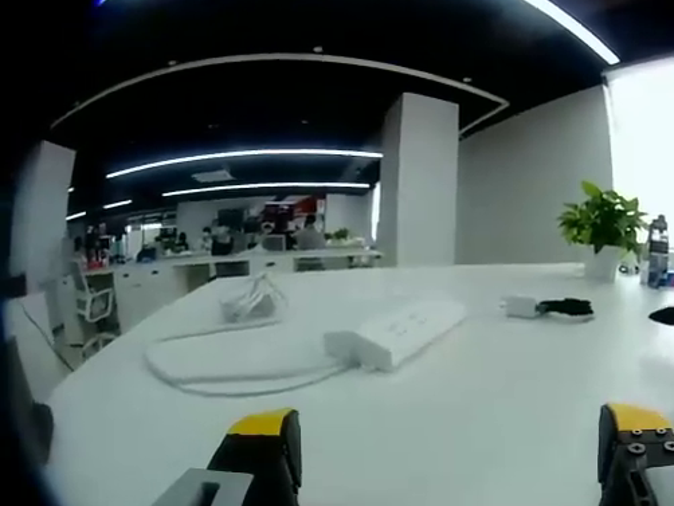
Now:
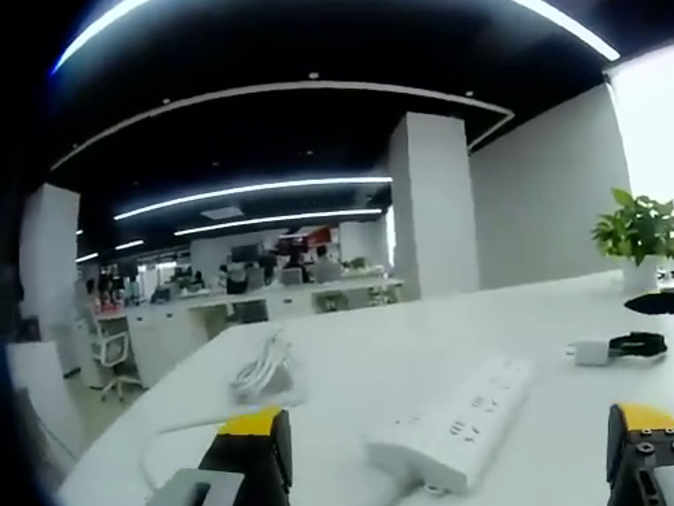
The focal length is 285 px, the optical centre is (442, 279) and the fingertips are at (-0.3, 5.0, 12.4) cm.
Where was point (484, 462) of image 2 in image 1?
[409, 354]
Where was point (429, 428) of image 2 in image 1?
[373, 324]
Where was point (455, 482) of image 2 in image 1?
[383, 359]
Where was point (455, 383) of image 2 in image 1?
[402, 306]
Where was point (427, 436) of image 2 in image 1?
[370, 328]
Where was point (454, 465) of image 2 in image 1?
[384, 345]
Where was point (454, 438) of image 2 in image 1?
[389, 331]
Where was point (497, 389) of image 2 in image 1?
[432, 313]
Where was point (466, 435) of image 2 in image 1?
[399, 332]
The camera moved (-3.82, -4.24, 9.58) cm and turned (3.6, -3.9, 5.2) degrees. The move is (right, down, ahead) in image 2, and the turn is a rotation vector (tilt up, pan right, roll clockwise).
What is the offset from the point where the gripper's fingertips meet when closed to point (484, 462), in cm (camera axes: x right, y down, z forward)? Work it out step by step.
Same point in image 1: (409, 354)
Lens distortion: too large to triangulate
Estimated depth ≈ 18.3 cm
Right of the camera ≈ 3.2 cm
Down from the camera ≈ 14.0 cm
Offset = (right, down, depth) - fingertips = (3.2, 14.0, 18.3) - (-0.3, 5.0, 12.4) = (3.5, 9.0, 5.9) cm
Would the fingertips close on that exact spot? no
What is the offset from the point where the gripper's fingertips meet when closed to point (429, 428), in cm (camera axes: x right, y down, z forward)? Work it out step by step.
Same point in image 1: (373, 324)
Lens distortion: too large to triangulate
Estimated depth ≈ 19.9 cm
Right of the camera ≈ -1.0 cm
Down from the camera ≈ 11.6 cm
Offset = (right, down, depth) - fingertips = (-1.0, 11.6, 19.9) - (-0.3, 5.0, 12.4) = (-0.7, 6.6, 7.5) cm
Would the fingertips close on that exact spot? no
